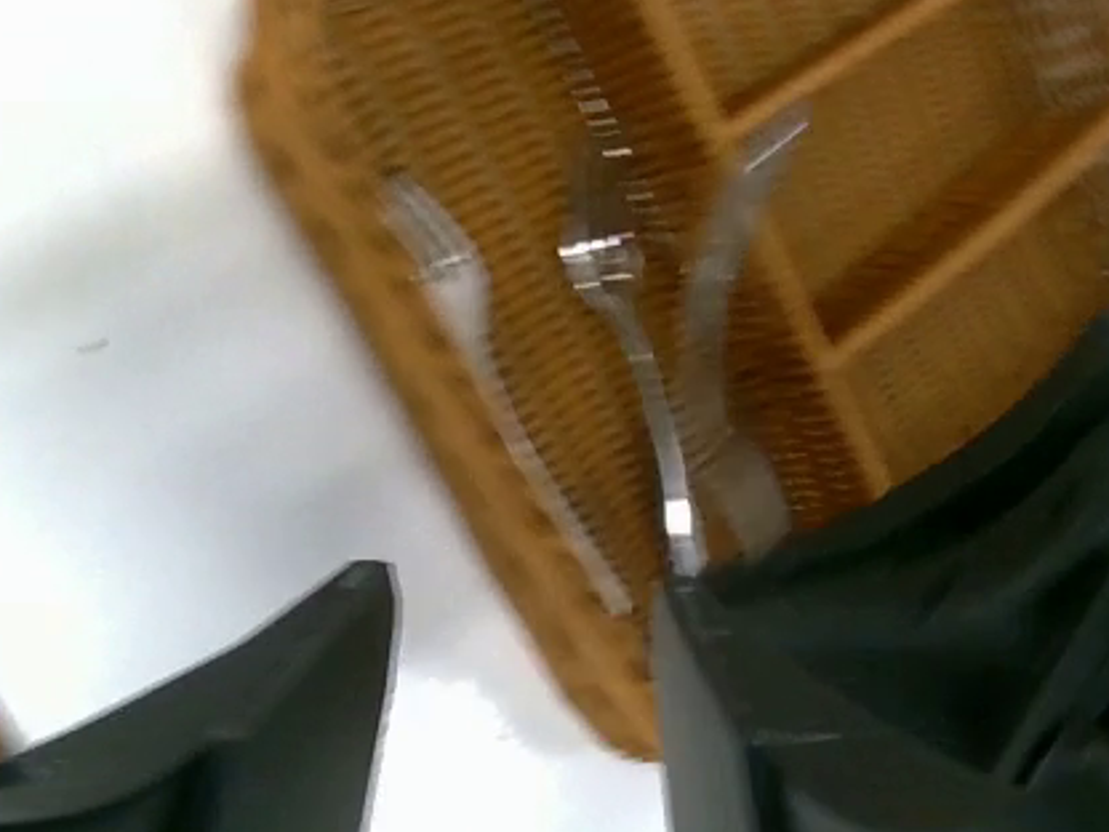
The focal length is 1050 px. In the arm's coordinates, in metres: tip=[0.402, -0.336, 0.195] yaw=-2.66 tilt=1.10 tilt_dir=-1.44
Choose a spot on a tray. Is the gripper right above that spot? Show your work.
Tray: pixel (891, 297)
Where the gripper would land: (192, 584)
Offset right in the image ~ 0.227 m
Offset up in the image ~ 0.106 m
Image right, in the arm's axes = (cos(yaw), sin(yaw)) = (cos(-2.66), sin(-2.66)) = (-0.886, -0.463)
Image up, in the arm's axes = (-sin(yaw), cos(yaw)) = (0.463, -0.886)
Move = offset right * image right + offset up * image up = 0.227 * (-0.886, -0.463) + 0.106 * (0.463, -0.886) = (-0.152, -0.199) m
New position = tip + move = (0.402, -0.336) + (-0.152, -0.199) = (0.250, -0.535) m
Length of the move = sqrt((-0.152)**2 + (-0.199)**2) = 0.250 m
Lined up (within 0.02 m)? 0.250 >= 0.02, so no
